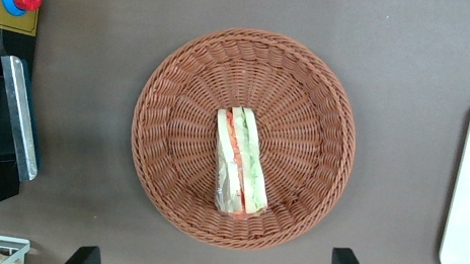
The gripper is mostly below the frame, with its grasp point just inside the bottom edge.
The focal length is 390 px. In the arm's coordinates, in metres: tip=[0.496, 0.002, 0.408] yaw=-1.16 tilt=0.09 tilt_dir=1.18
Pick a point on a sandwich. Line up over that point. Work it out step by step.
Sandwich: pixel (241, 162)
Spot straight below the gripper: (254, 141)
Offset right in the picture ≈ -0.015 m
Offset up in the picture ≈ -0.023 m
Picture right, in the arm's axes = (cos(yaw), sin(yaw)) = (cos(-1.16), sin(-1.16)) = (0.399, -0.917)
Picture up, in the arm's axes = (-sin(yaw), cos(yaw)) = (0.917, 0.399)
Move = offset right × picture right + offset up × picture up = -0.015 × (0.399, -0.917) + (-0.023) × (0.917, 0.399) = (-0.027, 0.005) m
New position = tip + move = (0.496, 0.002) + (-0.027, 0.005) = (0.469, 0.007) m
Distance to move = √((-0.027)² + 0.005²) = 0.027 m
Lined up to begin with (within 0.02 m)? 0.027 ≥ 0.02, so no
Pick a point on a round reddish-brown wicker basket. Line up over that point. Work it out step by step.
Round reddish-brown wicker basket: pixel (166, 103)
Spot straight below the gripper: (254, 141)
Offset right in the picture ≈ -0.123 m
Offset up in the picture ≈ 0.047 m
Picture right, in the arm's axes = (cos(yaw), sin(yaw)) = (cos(-1.16), sin(-1.16)) = (0.399, -0.917)
Picture up, in the arm's axes = (-sin(yaw), cos(yaw)) = (0.917, 0.399)
Move = offset right × picture right + offset up × picture up = -0.123 × (0.399, -0.917) + 0.047 × (0.917, 0.399) = (-0.006, 0.132) m
New position = tip + move = (0.496, 0.002) + (-0.006, 0.132) = (0.490, 0.134) m
Distance to move = √((-0.006)² + 0.132²) = 0.132 m
Lined up to begin with (within 0.02 m)? 0.132 ≥ 0.02, so no
